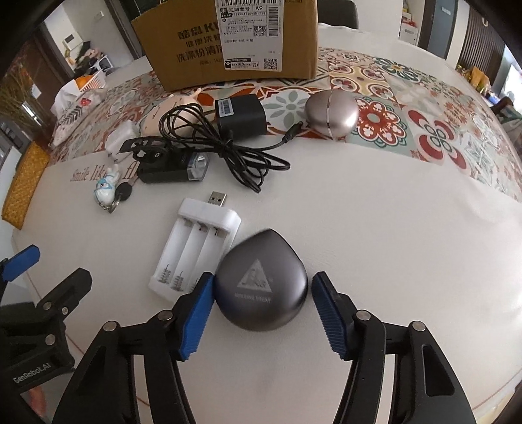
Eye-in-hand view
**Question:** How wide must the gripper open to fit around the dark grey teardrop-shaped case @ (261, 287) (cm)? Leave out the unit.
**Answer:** 5.2

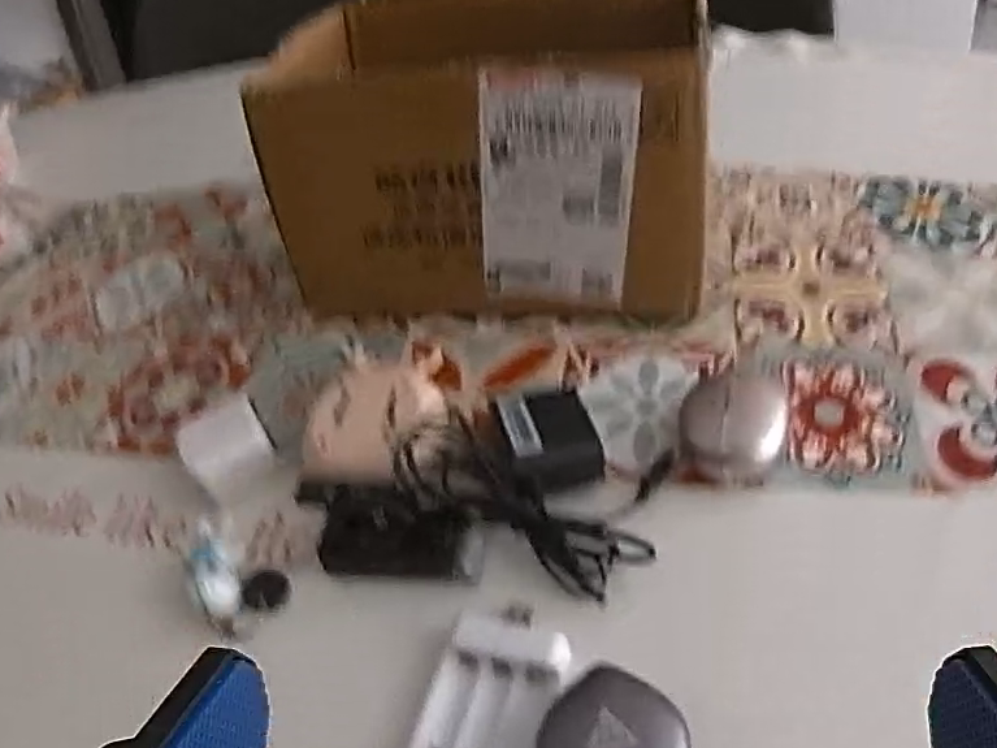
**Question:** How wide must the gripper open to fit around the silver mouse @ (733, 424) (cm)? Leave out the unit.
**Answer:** 5.0

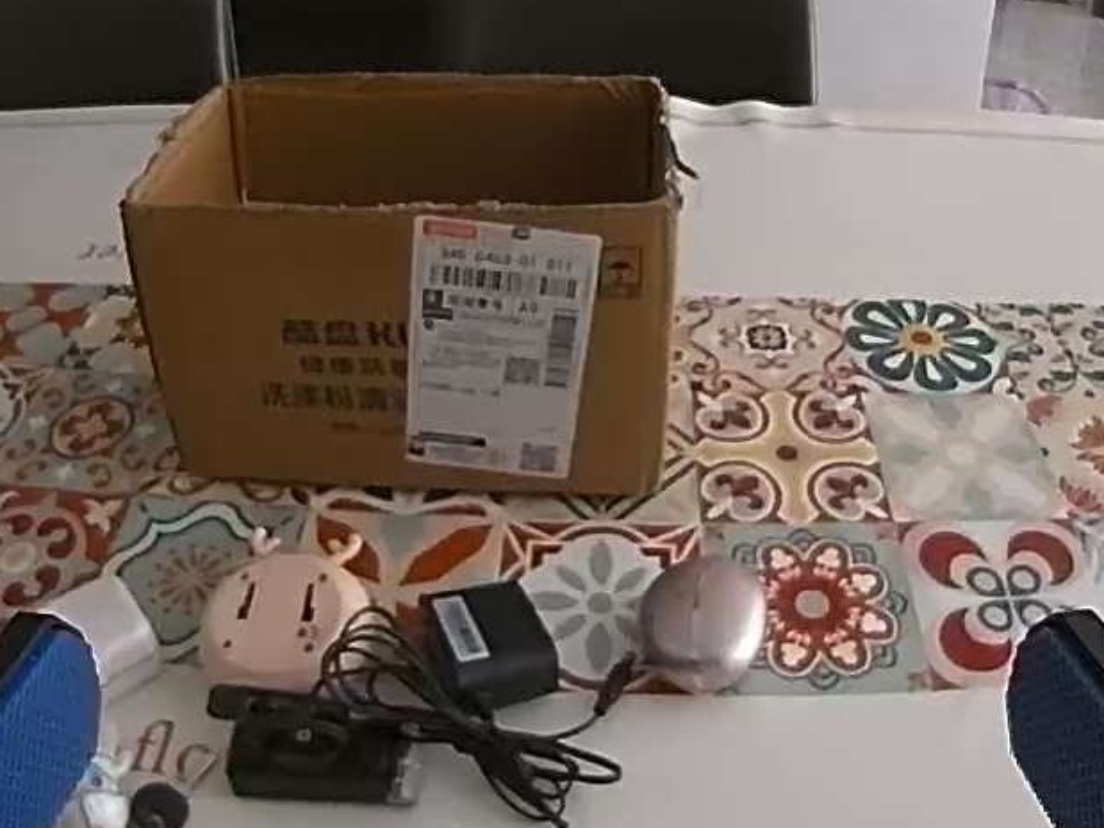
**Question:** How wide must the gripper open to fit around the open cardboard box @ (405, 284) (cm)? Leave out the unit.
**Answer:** 23.3

